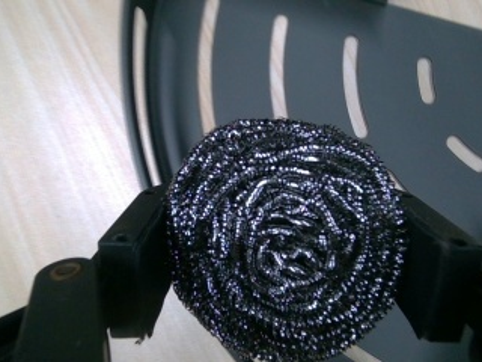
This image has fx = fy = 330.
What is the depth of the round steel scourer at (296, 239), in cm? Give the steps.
Physical size ~ 5.7 cm
Opposite edges: (169, 239), (405, 239)
Apparent size = 405 - 169 = 236 px
Distance = focal length * physical size / apparent size = 330 * 5.7 / 236 = 8.0 cm
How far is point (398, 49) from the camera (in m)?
0.179
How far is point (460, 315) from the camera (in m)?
0.070
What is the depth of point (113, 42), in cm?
18.7
